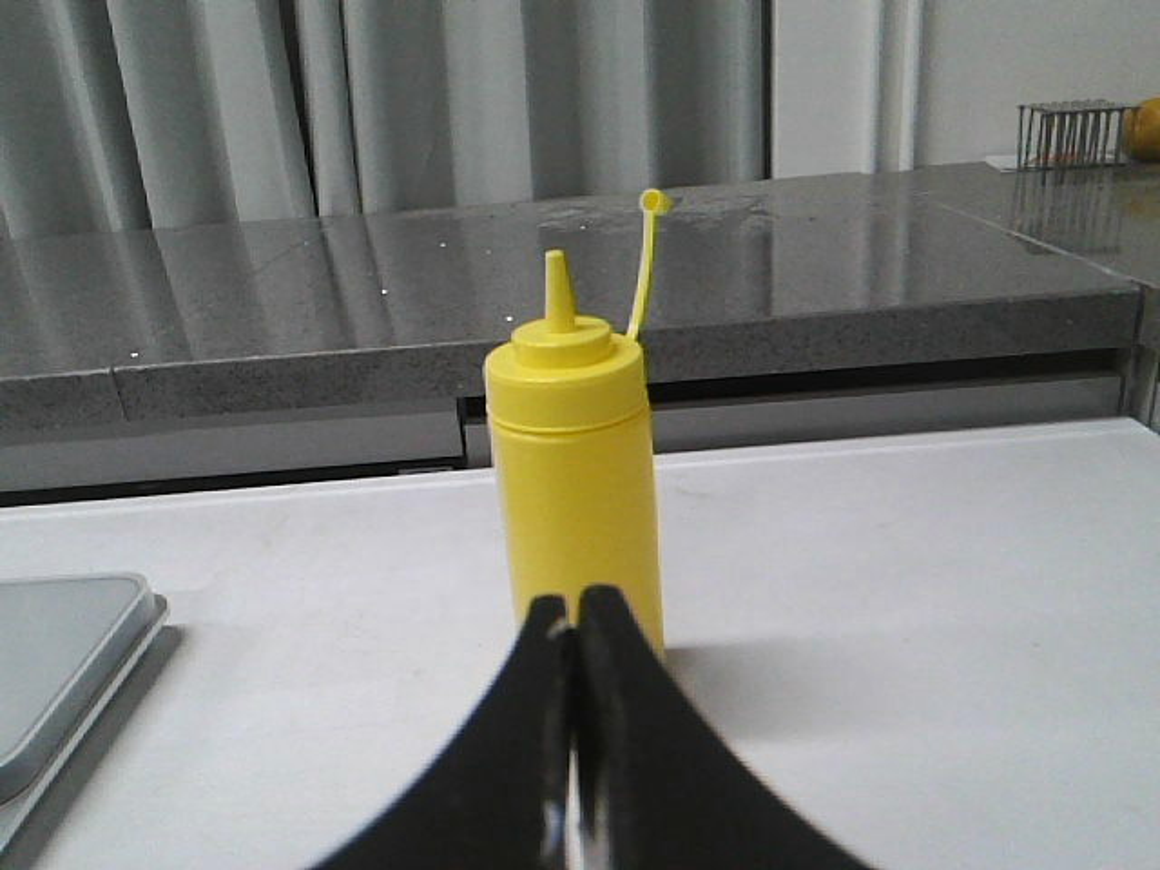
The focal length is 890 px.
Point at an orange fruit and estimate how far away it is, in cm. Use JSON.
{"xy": [1142, 122], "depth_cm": 99.2}
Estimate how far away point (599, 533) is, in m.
0.331
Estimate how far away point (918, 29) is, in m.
1.084
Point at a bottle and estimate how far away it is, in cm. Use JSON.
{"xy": [570, 417], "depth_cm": 31.4}
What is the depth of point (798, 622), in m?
0.437
